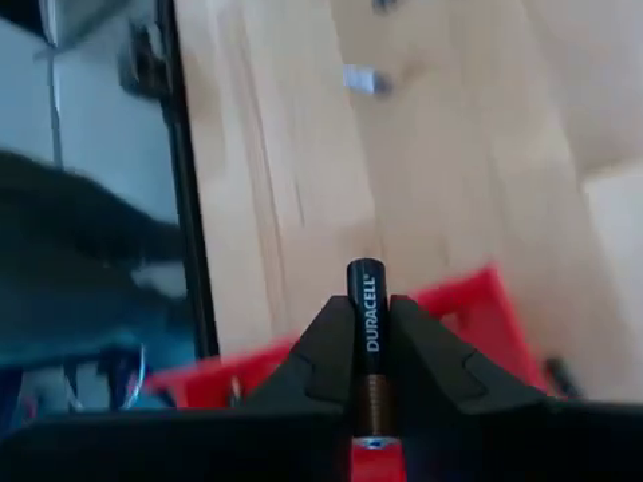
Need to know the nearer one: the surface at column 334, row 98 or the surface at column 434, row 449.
The surface at column 434, row 449

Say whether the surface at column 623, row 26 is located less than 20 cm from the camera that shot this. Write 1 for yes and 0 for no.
0

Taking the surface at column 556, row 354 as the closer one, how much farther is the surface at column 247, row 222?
Roughly 14.3 cm

